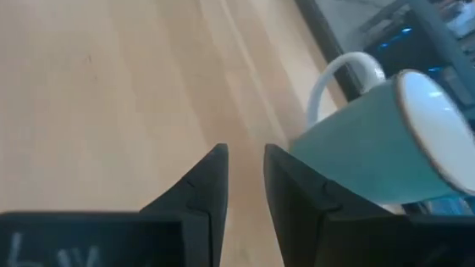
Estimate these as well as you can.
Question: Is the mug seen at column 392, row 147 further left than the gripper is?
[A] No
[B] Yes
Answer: [A]

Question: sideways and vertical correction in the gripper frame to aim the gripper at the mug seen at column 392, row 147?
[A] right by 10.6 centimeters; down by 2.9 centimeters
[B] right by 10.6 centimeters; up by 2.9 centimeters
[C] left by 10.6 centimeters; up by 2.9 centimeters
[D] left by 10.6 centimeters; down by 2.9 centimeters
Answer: [A]

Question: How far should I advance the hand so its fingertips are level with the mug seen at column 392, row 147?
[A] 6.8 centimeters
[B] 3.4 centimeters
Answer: [A]

